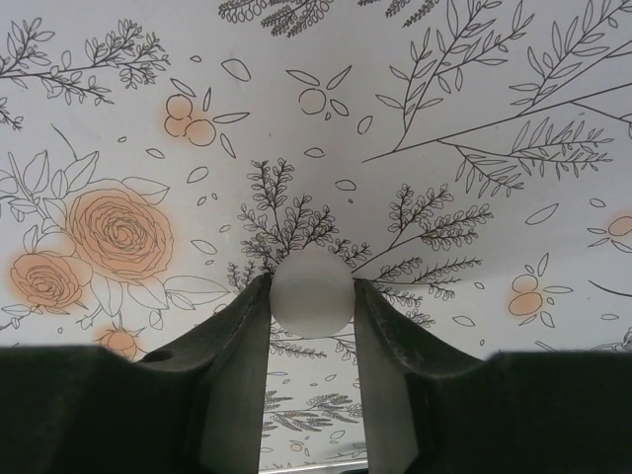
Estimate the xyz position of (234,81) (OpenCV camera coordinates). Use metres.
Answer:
(-0.025, -0.046, 0.116)

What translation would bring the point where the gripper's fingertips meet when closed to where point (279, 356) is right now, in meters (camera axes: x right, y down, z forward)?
(-0.015, 0.034, 0.020)

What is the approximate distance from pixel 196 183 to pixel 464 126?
8.9cm

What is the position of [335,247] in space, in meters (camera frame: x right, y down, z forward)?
(0.006, 0.004, 0.142)

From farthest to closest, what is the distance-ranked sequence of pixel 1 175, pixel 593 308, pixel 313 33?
pixel 593 308 > pixel 1 175 > pixel 313 33

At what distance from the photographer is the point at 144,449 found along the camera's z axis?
4.7cm

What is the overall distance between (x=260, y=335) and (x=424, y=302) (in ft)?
0.234

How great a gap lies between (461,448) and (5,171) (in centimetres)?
15.8

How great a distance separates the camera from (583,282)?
0.147 meters

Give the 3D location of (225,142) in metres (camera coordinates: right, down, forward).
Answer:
(-0.030, -0.030, 0.125)

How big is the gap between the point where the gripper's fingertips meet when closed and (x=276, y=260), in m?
0.018

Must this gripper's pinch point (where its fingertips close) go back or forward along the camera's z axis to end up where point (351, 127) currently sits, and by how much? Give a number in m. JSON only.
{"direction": "back", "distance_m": 0.027}

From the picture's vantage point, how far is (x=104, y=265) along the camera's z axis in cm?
14.9

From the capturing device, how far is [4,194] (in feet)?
0.444

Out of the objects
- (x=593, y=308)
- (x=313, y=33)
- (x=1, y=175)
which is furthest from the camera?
(x=593, y=308)

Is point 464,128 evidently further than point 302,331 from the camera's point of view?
No

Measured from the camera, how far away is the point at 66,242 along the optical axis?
0.144 meters

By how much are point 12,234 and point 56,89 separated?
0.061m

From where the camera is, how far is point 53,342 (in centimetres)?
16.8

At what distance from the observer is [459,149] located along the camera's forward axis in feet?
0.407

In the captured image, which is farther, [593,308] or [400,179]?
[593,308]

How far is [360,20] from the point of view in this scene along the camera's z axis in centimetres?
10.8

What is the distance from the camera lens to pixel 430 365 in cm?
6.7

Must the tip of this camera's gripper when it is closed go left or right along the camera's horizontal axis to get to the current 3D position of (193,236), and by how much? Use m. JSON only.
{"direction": "left", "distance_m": 0.044}

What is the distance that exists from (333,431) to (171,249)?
121mm

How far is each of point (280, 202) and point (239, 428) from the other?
0.073m

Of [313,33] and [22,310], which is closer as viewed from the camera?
[313,33]
